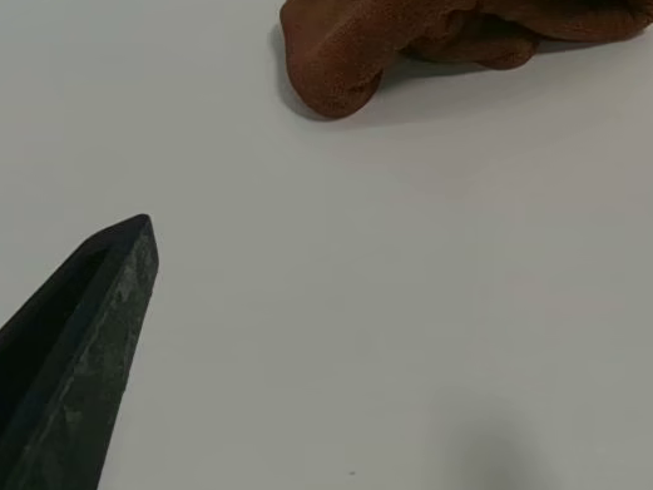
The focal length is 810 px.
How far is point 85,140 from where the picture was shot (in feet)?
1.019

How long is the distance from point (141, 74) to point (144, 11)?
0.180 feet

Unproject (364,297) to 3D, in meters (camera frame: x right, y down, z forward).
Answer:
(0.011, 0.015, 0.233)

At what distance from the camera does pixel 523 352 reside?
0.210 meters

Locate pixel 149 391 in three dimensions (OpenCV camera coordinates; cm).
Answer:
(-4.7, 4.0, 22.1)

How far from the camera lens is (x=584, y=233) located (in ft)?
0.780

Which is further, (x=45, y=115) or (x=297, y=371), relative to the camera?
(x=45, y=115)

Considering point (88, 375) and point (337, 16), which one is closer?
point (88, 375)

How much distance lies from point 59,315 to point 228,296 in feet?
0.471

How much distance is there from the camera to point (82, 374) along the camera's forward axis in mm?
94

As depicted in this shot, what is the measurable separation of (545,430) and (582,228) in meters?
0.073

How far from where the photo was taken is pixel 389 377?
0.694 feet

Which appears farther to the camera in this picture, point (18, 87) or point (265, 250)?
point (18, 87)

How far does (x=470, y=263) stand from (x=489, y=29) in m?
0.107

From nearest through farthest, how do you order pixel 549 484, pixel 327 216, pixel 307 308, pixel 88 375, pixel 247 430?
1. pixel 88 375
2. pixel 549 484
3. pixel 247 430
4. pixel 307 308
5. pixel 327 216

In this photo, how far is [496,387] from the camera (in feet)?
0.670

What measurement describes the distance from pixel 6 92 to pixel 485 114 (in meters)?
0.198

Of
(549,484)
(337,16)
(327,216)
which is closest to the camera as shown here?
(549,484)

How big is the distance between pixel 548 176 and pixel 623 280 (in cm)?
5.0

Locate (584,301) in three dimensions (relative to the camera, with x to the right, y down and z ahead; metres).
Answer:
(0.072, 0.016, 0.220)

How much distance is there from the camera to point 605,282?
0.732 feet

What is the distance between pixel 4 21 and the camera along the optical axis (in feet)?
1.285

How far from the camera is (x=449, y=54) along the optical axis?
0.301 meters
